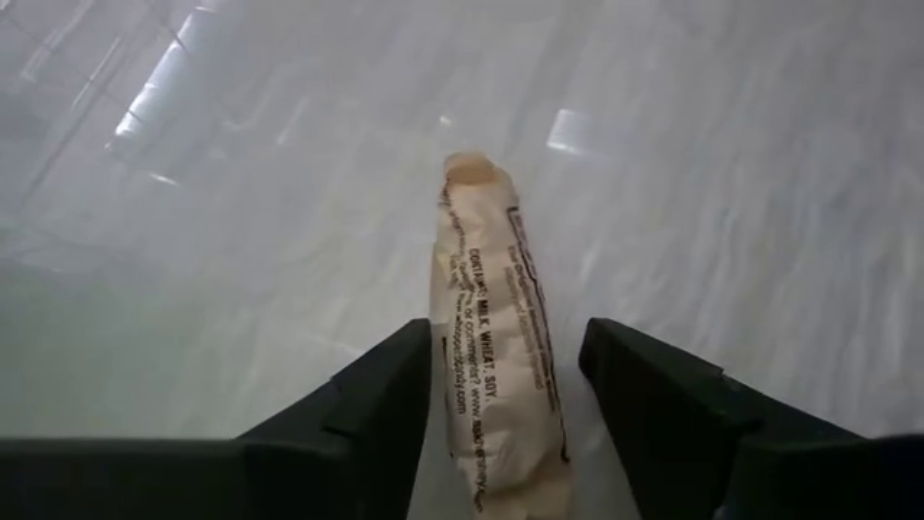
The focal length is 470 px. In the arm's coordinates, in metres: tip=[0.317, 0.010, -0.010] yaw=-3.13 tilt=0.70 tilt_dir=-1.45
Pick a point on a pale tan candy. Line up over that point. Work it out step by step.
Pale tan candy: pixel (498, 377)
Where the gripper would land: (508, 347)
Gap right in the picture ≈ -0.001 m
Gap up in the picture ≈ -0.010 m
Picture right, in the arm's axes = (cos(yaw), sin(yaw)) = (cos(-3.13), sin(-3.13)) = (-1.000, -0.012)
Picture up, in the arm's axes = (-sin(yaw), cos(yaw)) = (0.012, -1.000)
Move = gap right * picture right + gap up * picture up = -0.001 * (-1.000, -0.012) + (-0.010) * (0.012, -1.000) = (0.001, 0.010) m
Target = tip + move = (0.317, 0.010) + (0.001, 0.010) = (0.318, 0.020) m
Distance to move = sqrt(0.001^2 + 0.010^2) = 0.010 m
Lined up before moving (within 0.02 m)? 0.010 < 0.02, so yes
